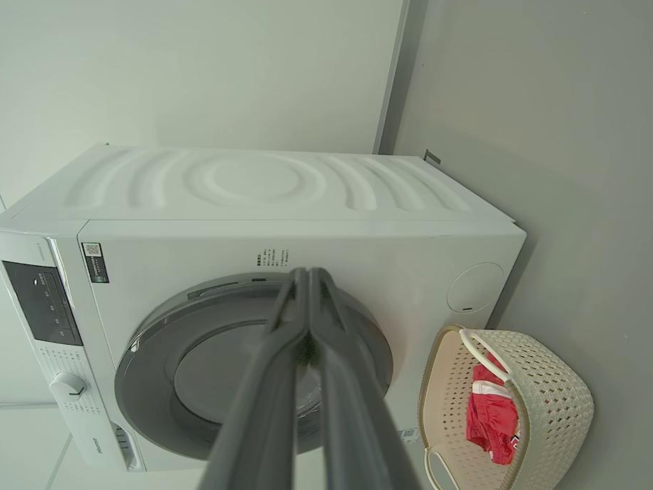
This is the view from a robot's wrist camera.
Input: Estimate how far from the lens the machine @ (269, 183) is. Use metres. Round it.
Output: ~0.65 m
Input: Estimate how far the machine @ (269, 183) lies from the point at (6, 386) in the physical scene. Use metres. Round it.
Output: ~1.94 m
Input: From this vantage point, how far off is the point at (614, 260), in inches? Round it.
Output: ~18 in
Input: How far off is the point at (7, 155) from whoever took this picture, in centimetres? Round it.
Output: ~99 cm
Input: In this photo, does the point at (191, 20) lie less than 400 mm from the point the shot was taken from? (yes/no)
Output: no
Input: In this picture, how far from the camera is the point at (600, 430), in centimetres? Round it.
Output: ~43 cm
